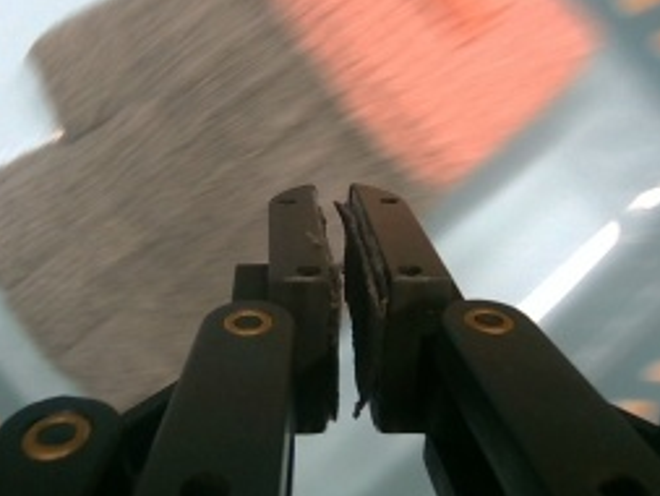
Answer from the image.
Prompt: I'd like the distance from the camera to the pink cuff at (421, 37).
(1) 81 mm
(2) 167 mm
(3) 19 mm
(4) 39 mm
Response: (2) 167 mm

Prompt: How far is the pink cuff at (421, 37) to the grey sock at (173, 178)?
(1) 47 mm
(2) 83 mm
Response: (2) 83 mm

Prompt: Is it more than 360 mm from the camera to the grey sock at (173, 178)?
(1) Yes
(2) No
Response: (2) No

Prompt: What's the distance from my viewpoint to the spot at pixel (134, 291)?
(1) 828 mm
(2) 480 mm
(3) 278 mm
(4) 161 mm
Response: (4) 161 mm

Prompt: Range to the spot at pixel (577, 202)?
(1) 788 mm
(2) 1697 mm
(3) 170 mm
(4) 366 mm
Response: (3) 170 mm

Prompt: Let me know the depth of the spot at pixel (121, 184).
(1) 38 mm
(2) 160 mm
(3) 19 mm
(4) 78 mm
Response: (2) 160 mm

